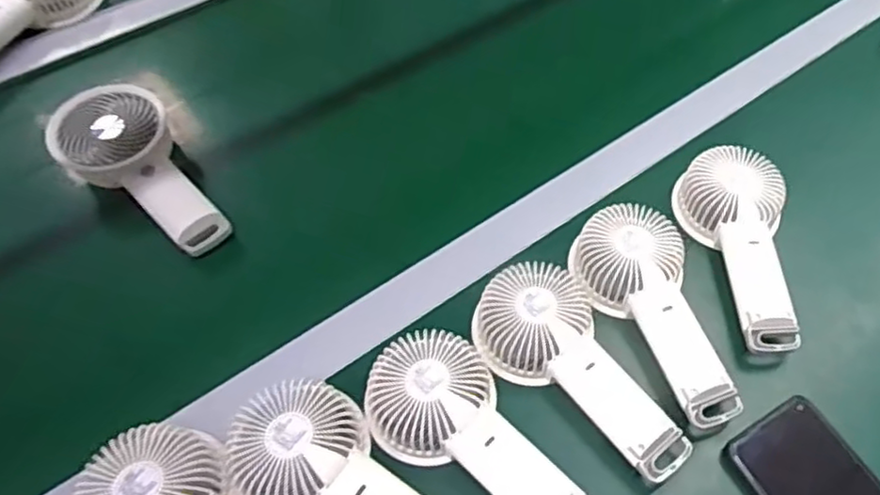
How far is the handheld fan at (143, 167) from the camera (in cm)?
56.1
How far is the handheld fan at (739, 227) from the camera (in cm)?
52.8
